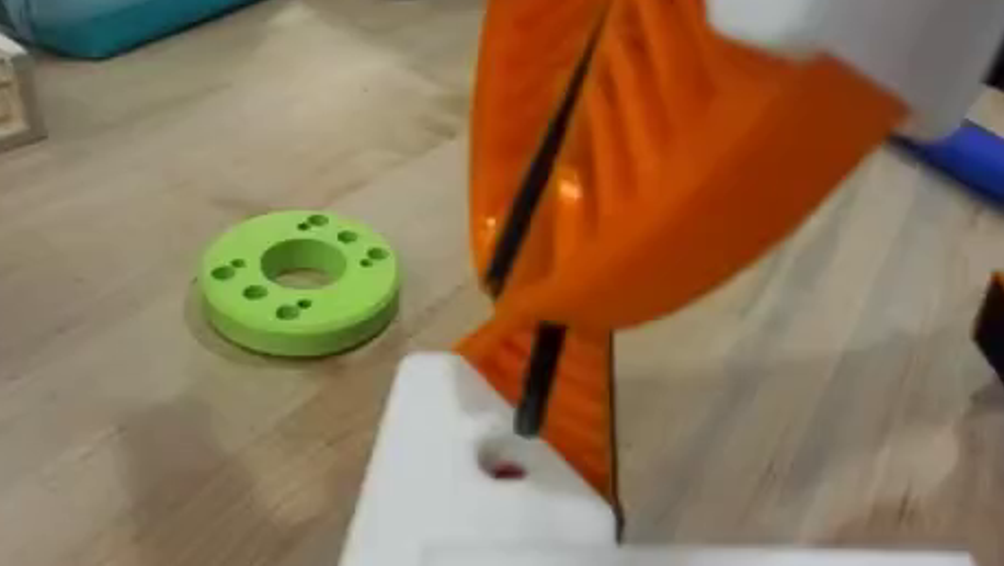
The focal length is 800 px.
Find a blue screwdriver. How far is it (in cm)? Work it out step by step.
Position in the image: (978, 159)
Edges: (971, 192), (999, 137)
Apparent size = sqrt((999 - 971)^2 + (192 - 137)^2) = 62 px
True size ≈ 4.7 cm
Depth = focal length * true size / apparent size = 800 * 4.7 / 62 = 60.6 cm
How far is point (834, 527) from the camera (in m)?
0.35
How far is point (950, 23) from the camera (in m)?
0.10
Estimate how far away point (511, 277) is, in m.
0.14
